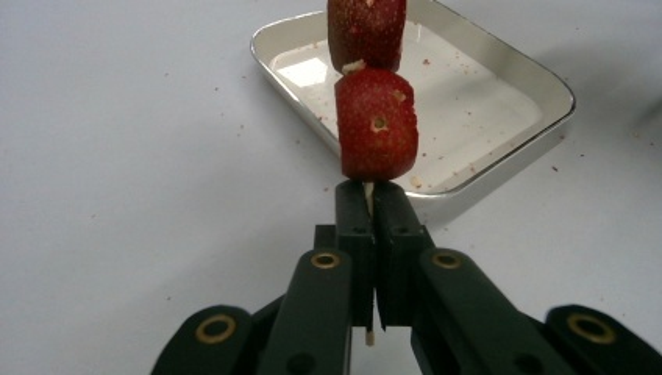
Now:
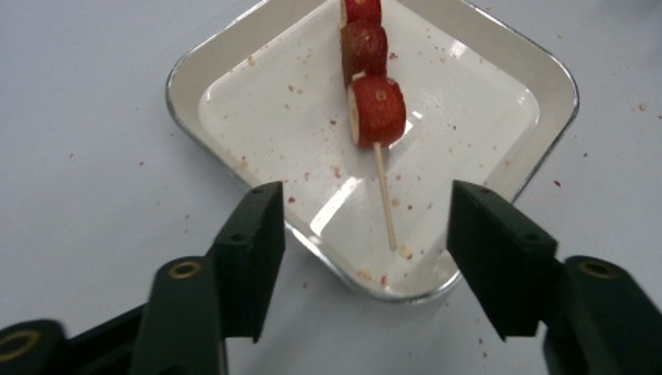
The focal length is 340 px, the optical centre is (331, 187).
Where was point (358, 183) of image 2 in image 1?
hidden
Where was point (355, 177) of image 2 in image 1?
hidden
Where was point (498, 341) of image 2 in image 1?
[489, 266]
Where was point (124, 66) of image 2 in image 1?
[219, 34]
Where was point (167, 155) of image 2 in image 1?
[237, 89]
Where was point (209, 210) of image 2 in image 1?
[260, 127]
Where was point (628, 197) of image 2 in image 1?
[620, 191]
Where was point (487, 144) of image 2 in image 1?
[496, 129]
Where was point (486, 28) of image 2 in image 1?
[503, 54]
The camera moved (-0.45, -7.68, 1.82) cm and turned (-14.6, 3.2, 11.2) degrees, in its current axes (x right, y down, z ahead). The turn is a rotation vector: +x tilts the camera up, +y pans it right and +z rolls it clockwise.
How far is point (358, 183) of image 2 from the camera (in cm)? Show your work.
Same point in image 1: hidden, so can't triangulate
Depth by eye: about 15.1 cm
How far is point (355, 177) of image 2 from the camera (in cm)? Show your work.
Same point in image 1: hidden, so can't triangulate
Depth by eye: about 15.2 cm
